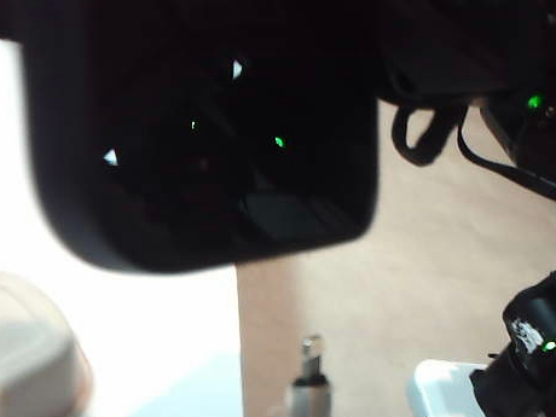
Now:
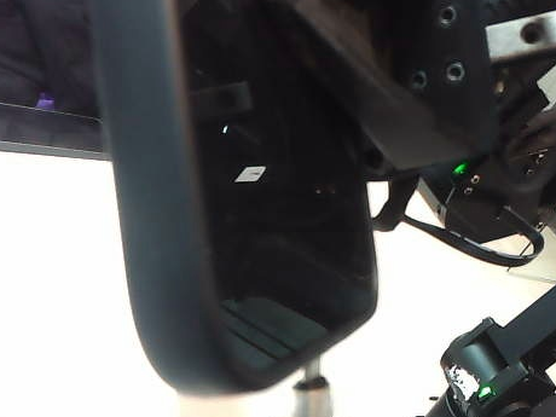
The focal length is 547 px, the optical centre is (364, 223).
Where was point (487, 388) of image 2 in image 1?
[552, 343]
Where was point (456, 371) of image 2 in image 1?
[519, 324]
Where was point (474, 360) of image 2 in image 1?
[540, 314]
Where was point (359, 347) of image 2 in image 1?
[418, 300]
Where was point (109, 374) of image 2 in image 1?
[177, 309]
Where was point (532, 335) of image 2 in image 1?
out of view
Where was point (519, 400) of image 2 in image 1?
out of view
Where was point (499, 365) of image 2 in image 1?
out of view
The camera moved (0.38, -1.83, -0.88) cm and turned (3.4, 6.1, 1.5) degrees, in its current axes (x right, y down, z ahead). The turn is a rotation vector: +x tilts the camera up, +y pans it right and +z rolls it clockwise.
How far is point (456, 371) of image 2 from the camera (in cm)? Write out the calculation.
Same point in image 1: (519, 324)
Lens distortion: small
Corrected for the turn = (519, 324) rotated by (-3.4, -6.1, -1.5) degrees = (462, 352)
Disparity in y = 352 - 371 = -19 px
Pixels from centre = 352 - 223 = 129 px
Depth = (focal length * move down - pixels from centre * move ahead) / disparity = (547 * (-1.83) - 129 * (-0.88)) / (-19) = (-1001.01 - (-113.52)) / (-19) = -887.49 / (-19) = 46.7 cm
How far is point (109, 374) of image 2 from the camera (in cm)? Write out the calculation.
Same point in image 1: (177, 309)
Lens distortion: small
Corrected for the turn = (177, 309) rotated by (-3.4, -6.1, -1.5) degrees = (109, 353)
Disparity in y = 353 - 374 = -21 px
Pixels from centre = 353 - 223 = 130 px
Depth = (focal length * move down - pixels from centre * move ahead) / disparity = (547 * (-1.83) - 130 * (-0.88)) / (-21) = (-1001.01 - (-114.4)) / (-21) = -886.61 / (-21) = 42.2 cm
